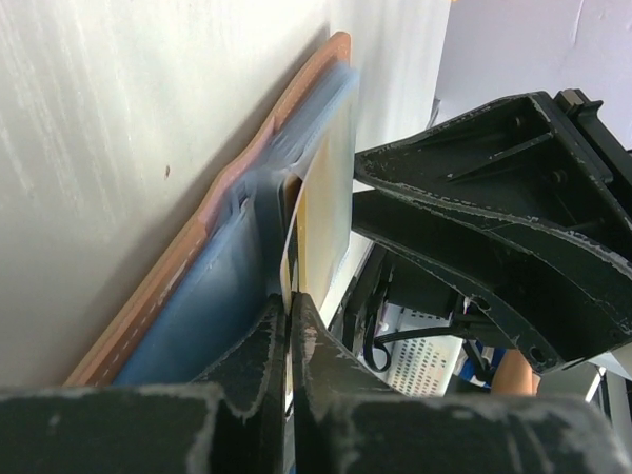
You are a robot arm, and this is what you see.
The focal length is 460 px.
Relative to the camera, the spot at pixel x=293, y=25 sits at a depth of 136 millimeters.
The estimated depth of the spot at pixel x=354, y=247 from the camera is 308 millimeters.
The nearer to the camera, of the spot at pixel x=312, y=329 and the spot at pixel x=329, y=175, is the spot at pixel x=312, y=329.
